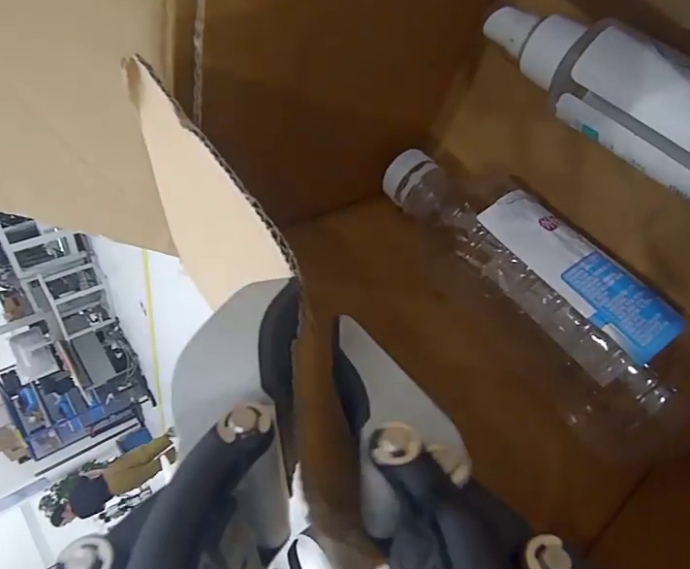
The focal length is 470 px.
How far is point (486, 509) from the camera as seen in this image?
0.076 m

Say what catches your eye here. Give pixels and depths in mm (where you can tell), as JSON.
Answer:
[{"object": "clear plastic water bottle", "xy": [555, 302]}, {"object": "white spray bottle", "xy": [662, 109], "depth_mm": 167}]

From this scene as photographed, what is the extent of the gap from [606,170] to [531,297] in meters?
0.066

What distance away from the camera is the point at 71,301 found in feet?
16.637

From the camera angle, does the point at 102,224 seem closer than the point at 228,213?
No

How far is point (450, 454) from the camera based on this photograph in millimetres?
87

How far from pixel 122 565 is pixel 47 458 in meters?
5.777

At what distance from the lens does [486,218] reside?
0.230 m

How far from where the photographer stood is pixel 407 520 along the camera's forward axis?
0.080m

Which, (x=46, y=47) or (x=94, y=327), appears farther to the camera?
(x=94, y=327)

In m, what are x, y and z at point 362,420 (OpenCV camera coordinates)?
(0.004, 0.030, 0.101)

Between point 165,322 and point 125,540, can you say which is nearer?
point 125,540

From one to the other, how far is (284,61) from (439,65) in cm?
9.1

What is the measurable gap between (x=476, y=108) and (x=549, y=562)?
9.30 inches

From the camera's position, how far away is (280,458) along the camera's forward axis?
0.087 metres

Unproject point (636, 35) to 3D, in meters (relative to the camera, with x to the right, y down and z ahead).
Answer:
(0.107, -0.091, 0.176)

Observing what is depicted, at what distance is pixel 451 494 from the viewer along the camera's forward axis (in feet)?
0.256

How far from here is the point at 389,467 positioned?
8.3cm
